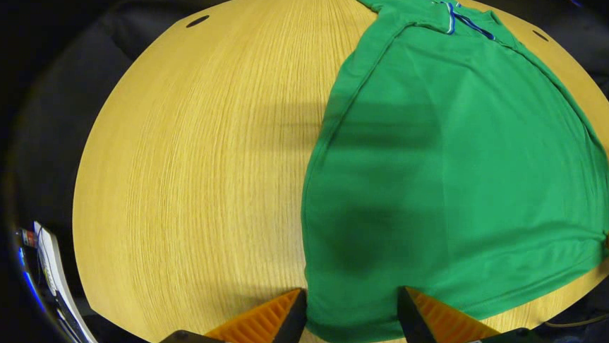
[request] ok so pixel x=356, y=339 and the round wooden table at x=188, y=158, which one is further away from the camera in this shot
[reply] The round wooden table at x=188, y=158
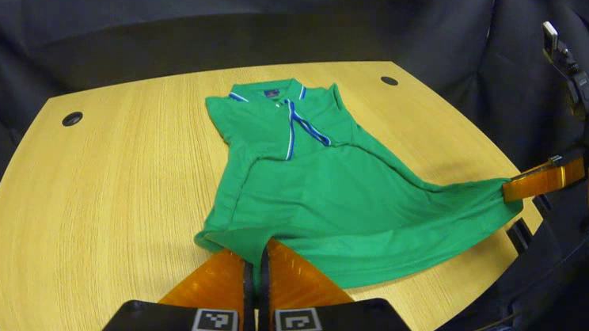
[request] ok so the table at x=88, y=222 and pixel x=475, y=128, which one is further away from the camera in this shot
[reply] Pixel x=475, y=128
